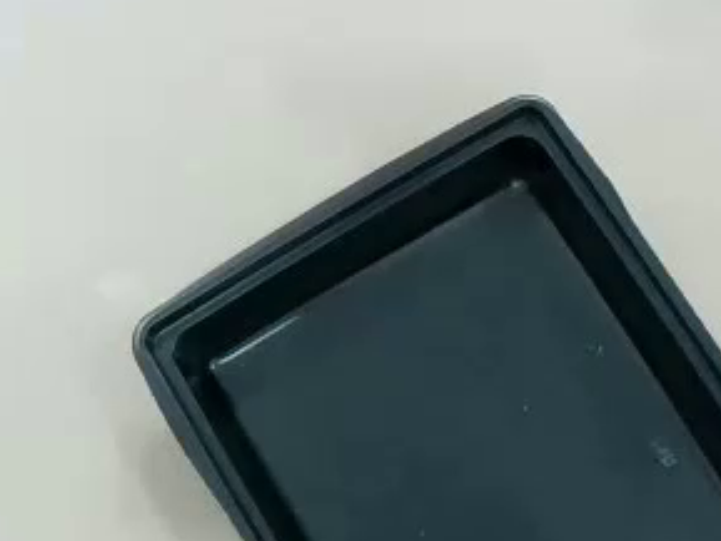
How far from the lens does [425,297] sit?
274mm

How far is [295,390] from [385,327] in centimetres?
3.3

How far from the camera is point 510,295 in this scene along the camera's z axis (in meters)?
0.27

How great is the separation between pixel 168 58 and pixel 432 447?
16.7cm

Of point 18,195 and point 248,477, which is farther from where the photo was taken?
point 18,195

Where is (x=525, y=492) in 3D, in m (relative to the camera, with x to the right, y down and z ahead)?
(0.048, 0.063, 0.252)

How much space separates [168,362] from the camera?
24.7cm

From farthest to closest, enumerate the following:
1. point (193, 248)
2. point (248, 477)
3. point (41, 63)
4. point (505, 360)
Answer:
1. point (41, 63)
2. point (193, 248)
3. point (505, 360)
4. point (248, 477)

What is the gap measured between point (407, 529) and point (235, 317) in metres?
0.08

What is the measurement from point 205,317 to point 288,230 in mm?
34

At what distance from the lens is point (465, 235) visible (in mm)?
279

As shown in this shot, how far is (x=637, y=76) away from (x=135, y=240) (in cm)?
17.7

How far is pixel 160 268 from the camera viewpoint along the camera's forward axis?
28.8 centimetres

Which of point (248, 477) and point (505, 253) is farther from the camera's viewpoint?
point (505, 253)

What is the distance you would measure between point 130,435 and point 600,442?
14.3 cm

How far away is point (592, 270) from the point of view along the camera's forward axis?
0.27 m

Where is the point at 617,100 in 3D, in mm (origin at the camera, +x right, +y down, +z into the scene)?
(85, -58, 291)

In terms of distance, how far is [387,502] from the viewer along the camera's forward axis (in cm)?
25.5

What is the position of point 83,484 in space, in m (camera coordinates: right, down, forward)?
(-0.087, 0.066, 0.267)

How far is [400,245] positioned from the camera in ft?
0.91

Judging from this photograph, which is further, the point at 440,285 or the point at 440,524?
the point at 440,285

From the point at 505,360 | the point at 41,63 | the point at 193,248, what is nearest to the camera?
the point at 505,360

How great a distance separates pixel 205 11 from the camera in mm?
320
